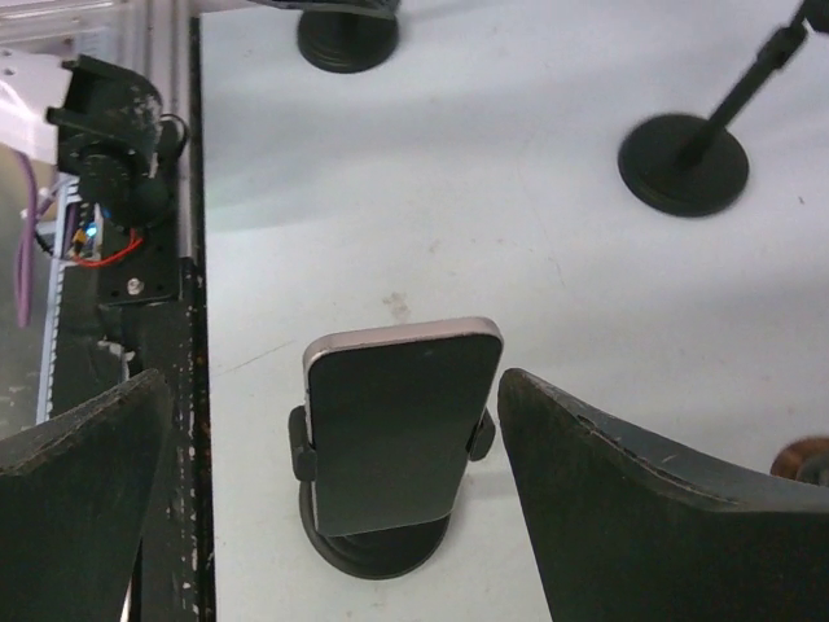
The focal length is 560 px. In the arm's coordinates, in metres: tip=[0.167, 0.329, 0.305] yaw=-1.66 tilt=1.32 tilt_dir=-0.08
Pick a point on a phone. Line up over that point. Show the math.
Phone: pixel (399, 381)
Where the gripper would land: (342, 439)
Gap right in the picture ≈ 0.022 m
Gap up in the picture ≈ 0.015 m
Picture right, in the arm's axes = (cos(yaw), sin(yaw)) = (cos(-1.66), sin(-1.66)) = (-0.089, -0.996)
Picture up, in the arm's axes = (-sin(yaw), cos(yaw)) = (0.996, -0.089)
Move = gap right × picture right + gap up × picture up = 0.022 × (-0.089, -0.996) + 0.015 × (0.996, -0.089) = (0.013, -0.023) m
Goal = tip + move = (0.167, 0.329) + (0.013, -0.023) = (0.180, 0.306) m
Distance to move = √(0.013² + (-0.023)²) = 0.026 m
Lined up already (within 0.02 m)? 0.026 ≥ 0.02, so no
